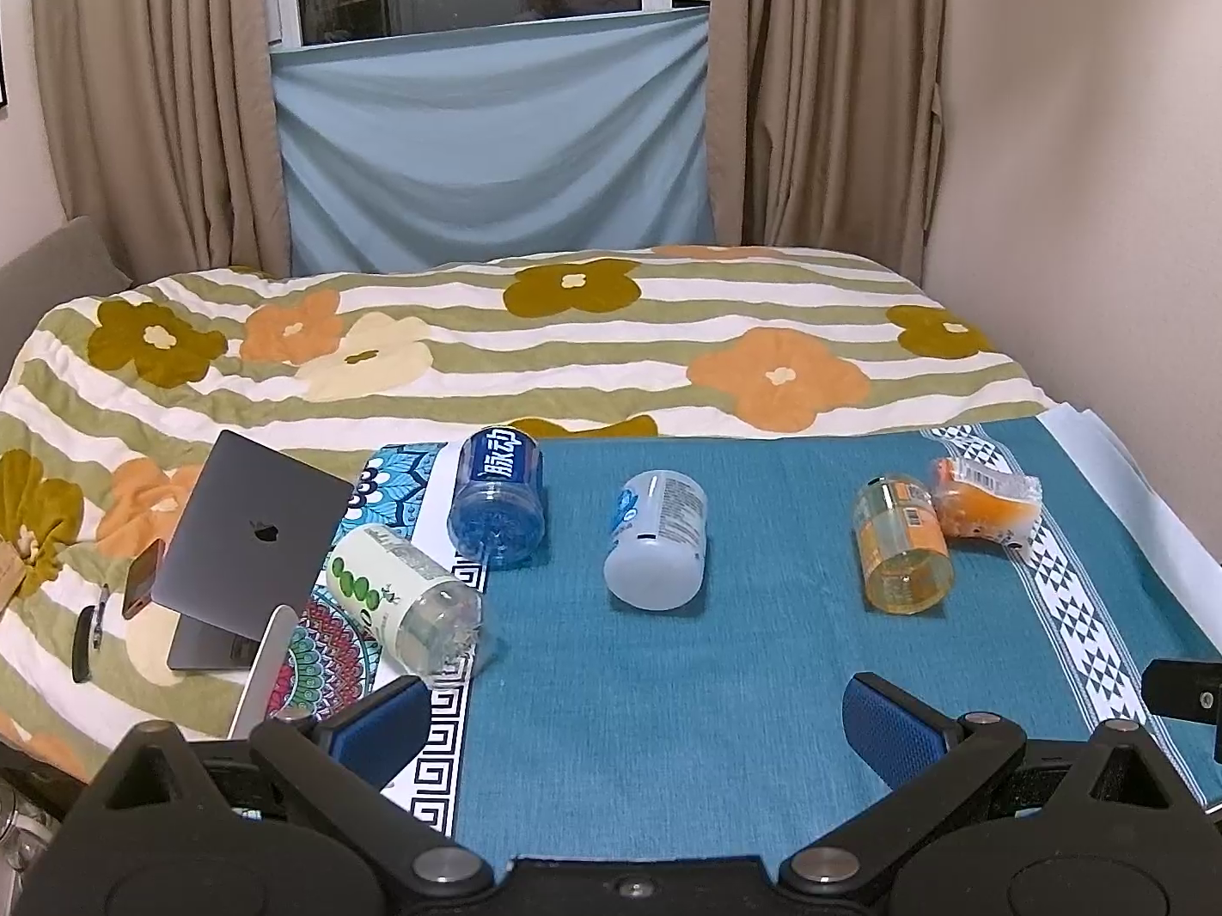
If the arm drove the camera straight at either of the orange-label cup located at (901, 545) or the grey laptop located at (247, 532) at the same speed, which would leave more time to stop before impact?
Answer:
the grey laptop
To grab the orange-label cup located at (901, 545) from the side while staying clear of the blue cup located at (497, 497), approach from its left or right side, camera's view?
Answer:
right
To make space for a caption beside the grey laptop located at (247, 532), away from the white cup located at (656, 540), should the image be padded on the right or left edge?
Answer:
left
